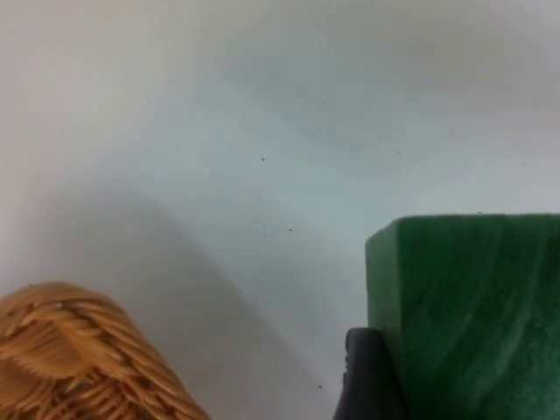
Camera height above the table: 27 cm
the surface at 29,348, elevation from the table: 5 cm
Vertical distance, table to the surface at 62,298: 7 cm
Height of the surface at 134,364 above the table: 7 cm
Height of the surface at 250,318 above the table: 0 cm
